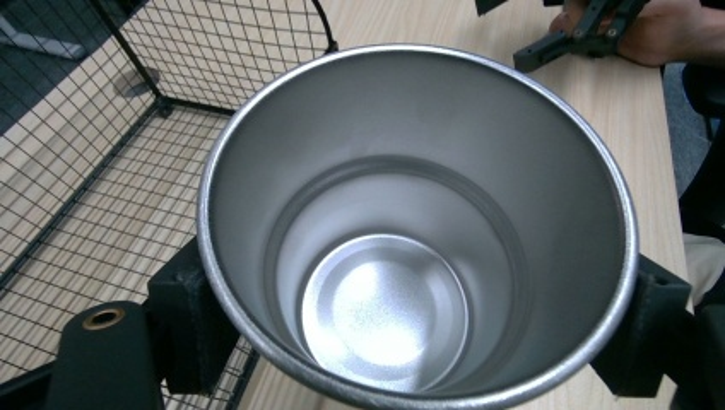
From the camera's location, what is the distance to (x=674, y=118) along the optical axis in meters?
1.072

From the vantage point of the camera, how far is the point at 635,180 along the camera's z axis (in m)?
0.294

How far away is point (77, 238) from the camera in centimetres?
29.5

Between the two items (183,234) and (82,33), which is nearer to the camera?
(183,234)

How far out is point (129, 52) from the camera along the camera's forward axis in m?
0.324

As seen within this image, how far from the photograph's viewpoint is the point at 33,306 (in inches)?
10.50

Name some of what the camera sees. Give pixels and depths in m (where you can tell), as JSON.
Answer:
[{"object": "basket", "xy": [103, 171], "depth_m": 0.331}, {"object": "empty cup", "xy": [385, 308]}]

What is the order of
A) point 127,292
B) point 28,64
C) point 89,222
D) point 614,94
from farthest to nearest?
point 28,64, point 614,94, point 89,222, point 127,292

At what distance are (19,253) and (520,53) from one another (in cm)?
41.8

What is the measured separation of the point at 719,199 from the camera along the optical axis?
0.429 m

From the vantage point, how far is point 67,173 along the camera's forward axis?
32.9 centimetres

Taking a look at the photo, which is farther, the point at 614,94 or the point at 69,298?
the point at 614,94

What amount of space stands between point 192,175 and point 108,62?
0.735ft

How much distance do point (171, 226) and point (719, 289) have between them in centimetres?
47.2

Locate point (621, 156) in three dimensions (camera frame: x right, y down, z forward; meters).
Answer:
(0.218, -0.040, 0.307)

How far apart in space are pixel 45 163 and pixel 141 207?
11.8 cm

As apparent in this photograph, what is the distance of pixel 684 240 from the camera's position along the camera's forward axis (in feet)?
1.189

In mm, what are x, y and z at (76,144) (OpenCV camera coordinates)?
(-270, -57, 348)
